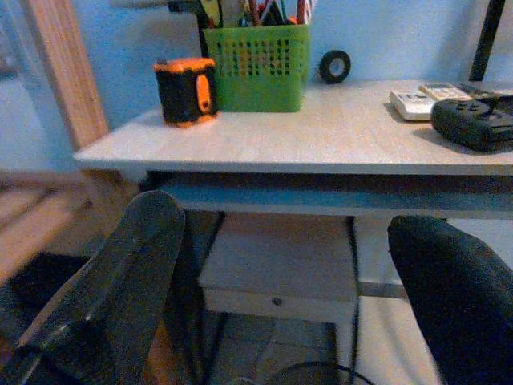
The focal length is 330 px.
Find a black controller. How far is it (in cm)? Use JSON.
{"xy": [473, 120], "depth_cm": 31.7}
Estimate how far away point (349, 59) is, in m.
0.650
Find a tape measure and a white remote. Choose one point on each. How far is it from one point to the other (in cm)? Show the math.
Tape measure: pixel (186, 90), depth ≈ 43.2 cm
White remote: pixel (413, 103), depth ≈ 42.7 cm
Gap across the image ≈ 30.0 cm
Depth gap = 43.2 − 42.7 = 0.5 cm
Distance = √(gap across the image² + depth gap²) = √(30.0² + 0.5²) = 30.0 cm
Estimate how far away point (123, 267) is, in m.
0.064
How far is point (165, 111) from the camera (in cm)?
44.1
